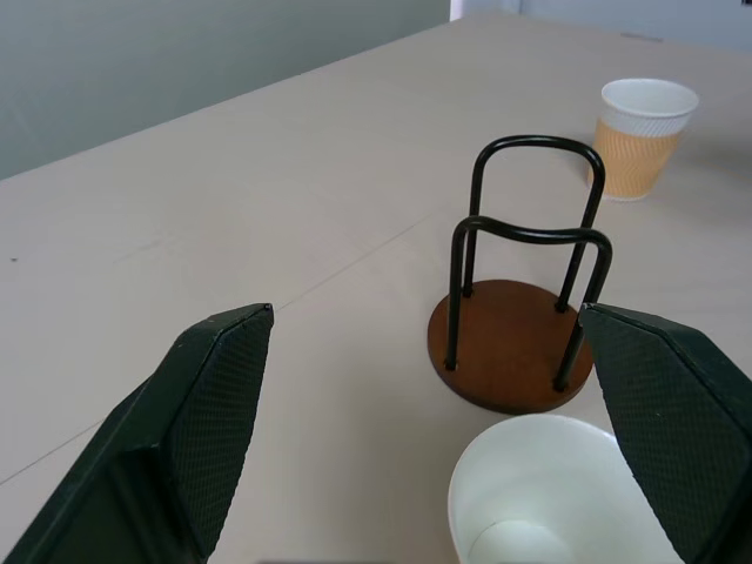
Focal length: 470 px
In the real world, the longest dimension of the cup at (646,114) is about ten centimetres.
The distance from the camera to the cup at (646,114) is thirty-four centimetres.
